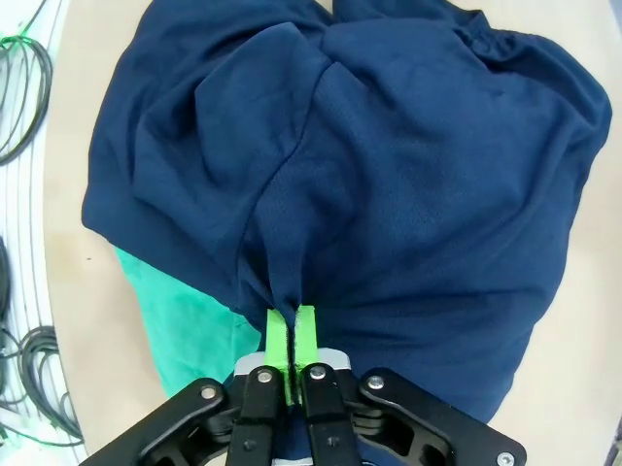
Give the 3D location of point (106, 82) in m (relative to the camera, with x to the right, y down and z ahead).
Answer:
(-0.169, -0.132, 0.238)

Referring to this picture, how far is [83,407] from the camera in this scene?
256 millimetres

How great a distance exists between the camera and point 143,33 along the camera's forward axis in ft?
0.645

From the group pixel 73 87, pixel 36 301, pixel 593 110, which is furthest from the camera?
pixel 36 301

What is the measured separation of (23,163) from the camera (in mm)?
379

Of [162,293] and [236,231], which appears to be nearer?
[236,231]

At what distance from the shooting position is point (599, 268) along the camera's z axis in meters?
0.250

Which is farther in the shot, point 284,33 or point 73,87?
point 73,87

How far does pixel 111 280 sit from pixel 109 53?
0.626 ft

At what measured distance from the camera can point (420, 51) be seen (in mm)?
152

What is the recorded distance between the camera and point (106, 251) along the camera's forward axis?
0.247 meters

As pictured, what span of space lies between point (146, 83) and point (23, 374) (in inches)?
19.49

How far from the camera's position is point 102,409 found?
0.256m

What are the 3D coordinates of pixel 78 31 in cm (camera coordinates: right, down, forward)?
(-21.5, -19.5, 23.4)

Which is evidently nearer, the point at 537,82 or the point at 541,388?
the point at 537,82

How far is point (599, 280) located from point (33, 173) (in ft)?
2.242

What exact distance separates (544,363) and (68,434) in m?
0.637

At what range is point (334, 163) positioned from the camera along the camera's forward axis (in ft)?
0.474

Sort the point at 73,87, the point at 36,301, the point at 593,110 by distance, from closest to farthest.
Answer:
the point at 593,110, the point at 73,87, the point at 36,301

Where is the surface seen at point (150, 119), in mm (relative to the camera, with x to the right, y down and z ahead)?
(-86, -66, 169)

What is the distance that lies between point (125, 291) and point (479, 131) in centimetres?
26.0

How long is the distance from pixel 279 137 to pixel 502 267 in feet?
0.381

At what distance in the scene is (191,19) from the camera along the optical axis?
188 mm
